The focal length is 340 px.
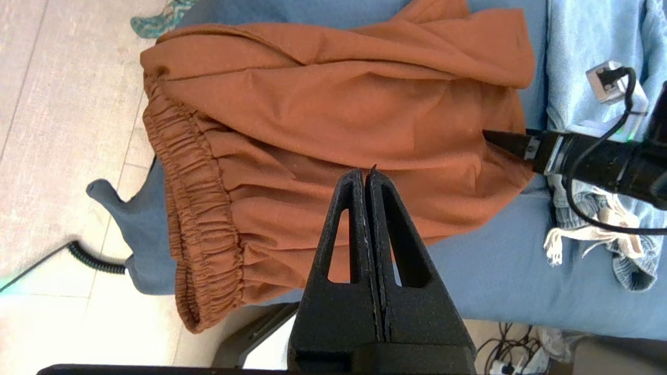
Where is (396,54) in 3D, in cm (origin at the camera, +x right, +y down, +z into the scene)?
(5.9, -13.1, 31.6)

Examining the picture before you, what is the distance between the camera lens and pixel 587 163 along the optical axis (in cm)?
34.7

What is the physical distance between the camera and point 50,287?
2.293ft

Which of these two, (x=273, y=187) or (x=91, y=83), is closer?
(x=273, y=187)

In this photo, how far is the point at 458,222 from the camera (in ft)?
1.132

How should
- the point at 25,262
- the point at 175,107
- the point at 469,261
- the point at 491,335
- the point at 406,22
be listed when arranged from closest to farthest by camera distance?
the point at 175,107 < the point at 406,22 < the point at 469,261 < the point at 25,262 < the point at 491,335

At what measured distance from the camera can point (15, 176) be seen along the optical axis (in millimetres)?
670

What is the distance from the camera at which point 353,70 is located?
0.984 ft

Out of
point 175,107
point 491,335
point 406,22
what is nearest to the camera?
point 175,107

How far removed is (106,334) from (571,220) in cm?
92.8

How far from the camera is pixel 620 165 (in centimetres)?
32.5

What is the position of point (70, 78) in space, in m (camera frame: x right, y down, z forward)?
(-0.555, -0.244, 0.706)

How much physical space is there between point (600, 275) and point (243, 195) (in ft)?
2.036

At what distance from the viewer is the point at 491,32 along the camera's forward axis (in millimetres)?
405

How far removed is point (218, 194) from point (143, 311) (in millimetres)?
679

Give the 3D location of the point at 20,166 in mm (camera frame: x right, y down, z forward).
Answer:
(-628, -57, 673)

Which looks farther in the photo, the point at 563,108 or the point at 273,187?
the point at 563,108

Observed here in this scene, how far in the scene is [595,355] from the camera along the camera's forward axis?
4.236ft

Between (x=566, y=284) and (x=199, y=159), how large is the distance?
0.568 meters

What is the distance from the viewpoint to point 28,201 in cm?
68.0

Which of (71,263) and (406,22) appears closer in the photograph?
(406,22)

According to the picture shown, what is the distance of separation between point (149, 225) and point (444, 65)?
1.067ft

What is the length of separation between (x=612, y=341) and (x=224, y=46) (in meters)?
1.641
